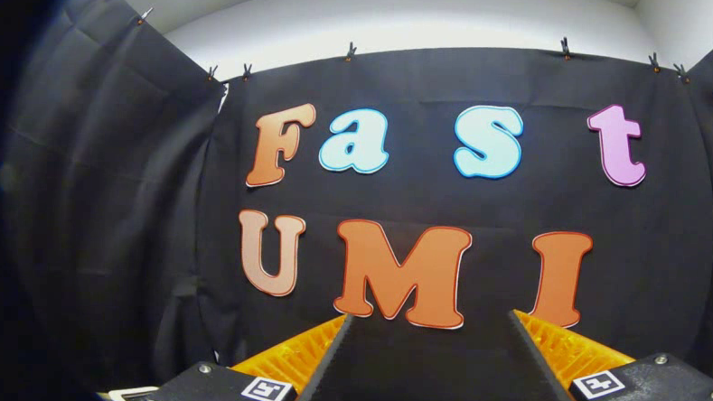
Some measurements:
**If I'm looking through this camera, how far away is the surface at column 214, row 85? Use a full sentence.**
Along the camera's viewing axis, the surface at column 214, row 85 is 137 cm out.

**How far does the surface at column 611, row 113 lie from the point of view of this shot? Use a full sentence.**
The estimated depth of the surface at column 611, row 113 from the camera is 63 cm.

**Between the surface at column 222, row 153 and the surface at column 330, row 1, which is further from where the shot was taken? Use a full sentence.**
Looking at the surface at column 330, row 1 and the surface at column 222, row 153, the one further back is the surface at column 330, row 1.

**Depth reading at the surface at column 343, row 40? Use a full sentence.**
The camera sees the surface at column 343, row 40 at a depth of 142 cm.

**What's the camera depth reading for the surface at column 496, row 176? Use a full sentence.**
From the lens, the surface at column 496, row 176 is about 73 cm away.

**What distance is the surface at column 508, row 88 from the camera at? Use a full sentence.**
From the lens, the surface at column 508, row 88 is about 79 cm away.

